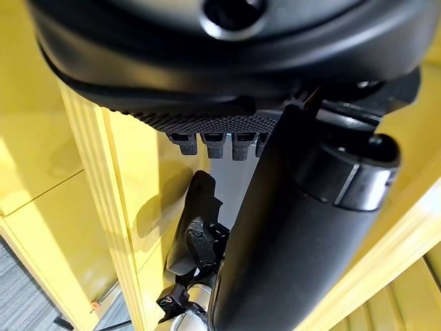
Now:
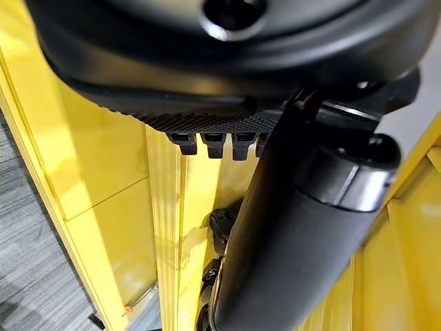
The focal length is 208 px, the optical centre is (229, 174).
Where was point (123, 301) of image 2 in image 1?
[89, 297]
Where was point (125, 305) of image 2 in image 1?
[91, 301]
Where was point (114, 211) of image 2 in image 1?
[61, 203]
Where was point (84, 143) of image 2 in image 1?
[11, 128]
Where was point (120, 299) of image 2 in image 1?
[85, 296]
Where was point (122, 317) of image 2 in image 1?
[91, 314]
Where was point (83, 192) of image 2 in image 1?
[20, 184]
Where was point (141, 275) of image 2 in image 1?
[103, 269]
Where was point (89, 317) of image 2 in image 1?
[54, 321]
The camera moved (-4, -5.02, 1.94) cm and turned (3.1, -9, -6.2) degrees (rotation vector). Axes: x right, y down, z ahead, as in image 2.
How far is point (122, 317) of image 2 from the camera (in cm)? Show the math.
Match in image 1: (91, 314)
Lens distortion: small
Corrected for the turn = (91, 314) rotated by (-3.1, 9, 6.2) degrees = (117, 304)
Shift in y = 304 - 317 = -13 px
Pixels from centre = 304 - 174 = 130 px
Depth = (focal length * move down - pixels from centre * move ahead) / shift = (208 * (-5.02) - 130 * 1.94) / (-13) = (-1044.16 - 252.2) / (-13) = -1296.36 / (-13) = 99.7 cm
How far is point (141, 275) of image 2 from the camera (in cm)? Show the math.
Match in image 1: (103, 269)
Lens distortion: small
Corrected for the turn = (103, 269) rotated by (-3.1, 9, 6.2) degrees = (132, 263)
Shift in y = 263 - 275 = -12 px
Pixels from centre = 263 - 174 = 89 px
Depth = (focal length * move down - pixels from centre * move ahead) / shift = (208 * (-5.02) - 89 * 1.94) / (-12) = (-1044.16 - 172.66) / (-12) = -1216.82 / (-12) = 101.4 cm
